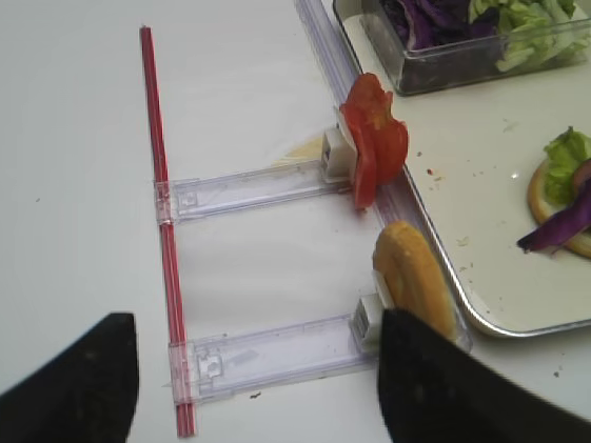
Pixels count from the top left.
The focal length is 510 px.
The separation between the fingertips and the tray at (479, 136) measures 37 centimetres.
